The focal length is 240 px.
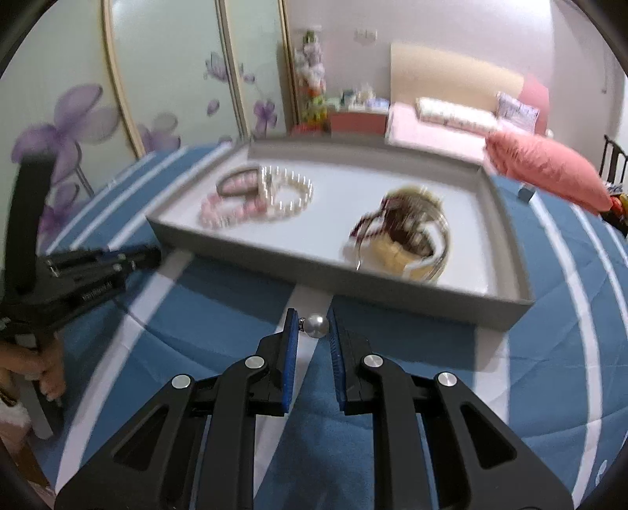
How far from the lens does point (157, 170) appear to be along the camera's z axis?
0.382m

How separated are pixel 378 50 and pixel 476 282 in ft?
6.919

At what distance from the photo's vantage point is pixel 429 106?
133.2 cm

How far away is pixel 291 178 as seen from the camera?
0.266m

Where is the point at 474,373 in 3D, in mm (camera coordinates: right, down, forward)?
(97, 72, 110)

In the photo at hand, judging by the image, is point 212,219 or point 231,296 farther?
point 212,219

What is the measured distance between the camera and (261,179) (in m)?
0.242

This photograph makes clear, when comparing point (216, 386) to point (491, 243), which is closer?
point (216, 386)

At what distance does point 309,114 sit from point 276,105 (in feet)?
0.978

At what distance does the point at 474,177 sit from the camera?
0.774 feet

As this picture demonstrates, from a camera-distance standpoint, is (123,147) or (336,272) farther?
(123,147)

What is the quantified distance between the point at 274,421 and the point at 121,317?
15.9 cm

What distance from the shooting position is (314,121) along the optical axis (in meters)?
1.832

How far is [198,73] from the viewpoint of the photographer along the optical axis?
0.905m

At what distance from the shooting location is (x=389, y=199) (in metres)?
0.180

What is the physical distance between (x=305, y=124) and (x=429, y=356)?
2.100m

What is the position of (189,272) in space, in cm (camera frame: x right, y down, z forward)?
(-10.5, 1.5, 18.7)
